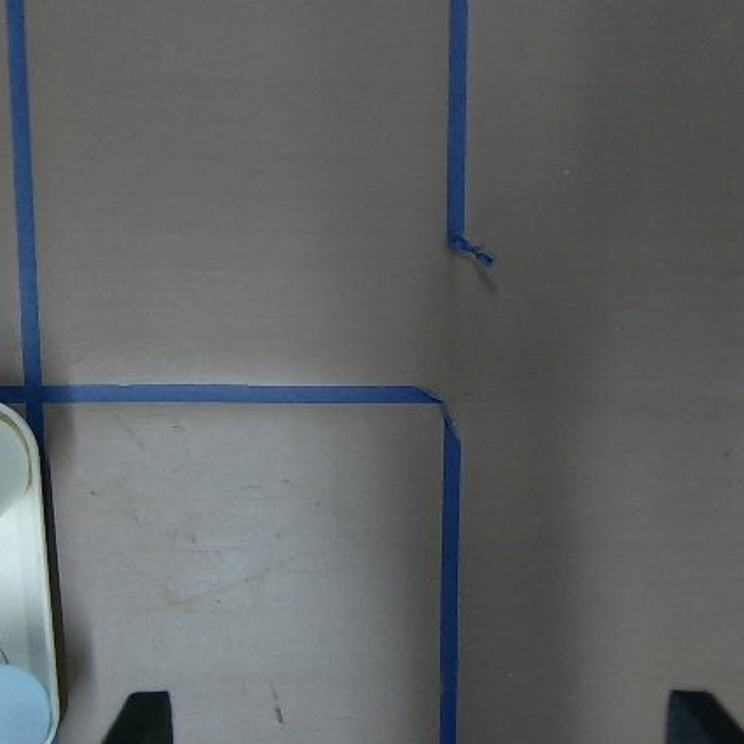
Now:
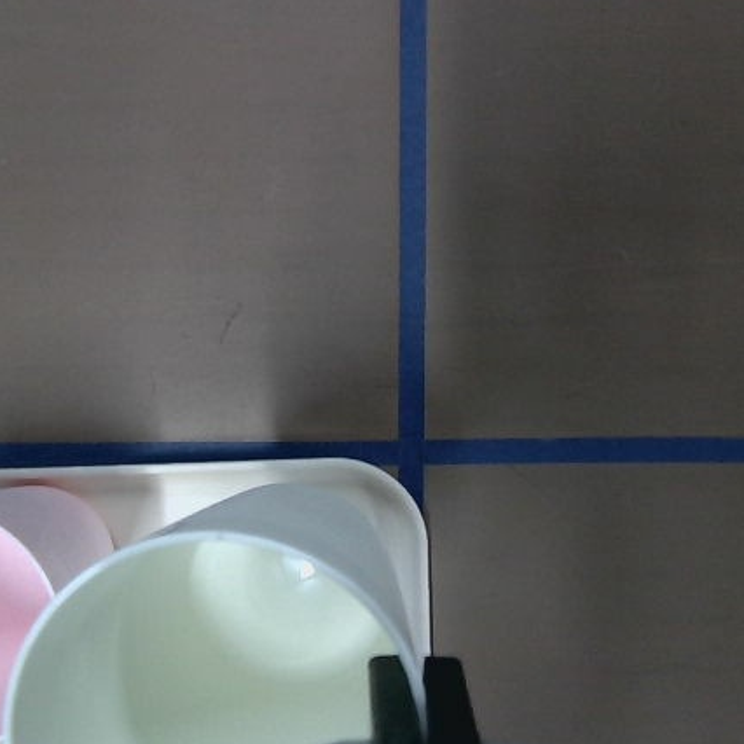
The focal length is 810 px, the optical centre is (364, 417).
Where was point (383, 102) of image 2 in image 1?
[1, 155]
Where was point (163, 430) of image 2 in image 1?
out of view
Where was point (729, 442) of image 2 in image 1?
[247, 389]
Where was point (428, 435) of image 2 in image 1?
[44, 383]
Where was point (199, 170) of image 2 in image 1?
out of view
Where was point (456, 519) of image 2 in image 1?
[65, 440]
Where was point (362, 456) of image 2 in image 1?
out of view
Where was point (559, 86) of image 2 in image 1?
[120, 147]
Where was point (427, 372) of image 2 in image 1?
[40, 339]
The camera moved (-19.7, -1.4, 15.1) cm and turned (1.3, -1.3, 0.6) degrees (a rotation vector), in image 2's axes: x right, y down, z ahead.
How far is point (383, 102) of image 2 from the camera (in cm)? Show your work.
Same point in image 1: (1, 155)
Lens distortion: small
Corrected for the turn = (1, 155) rotated by (-1.3, 1.3, -0.6) degrees = (23, 181)
Shift in x = 23 - 383 = -360 px
Pixels from centre = 23 - 364 = -341 px
Depth = (focal length * move right - pixels from centre * move ahead) / shift = (810 * (-19.7) - (-341) * 15.1) / (-360) = (-15957 - (-5149.1)) / (-360) = -10807.9 / (-360) = 30.0 cm
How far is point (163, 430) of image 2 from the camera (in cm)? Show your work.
Same point in image 1: out of view, so can't triangulate
Estimated depth ~ 31.5 cm
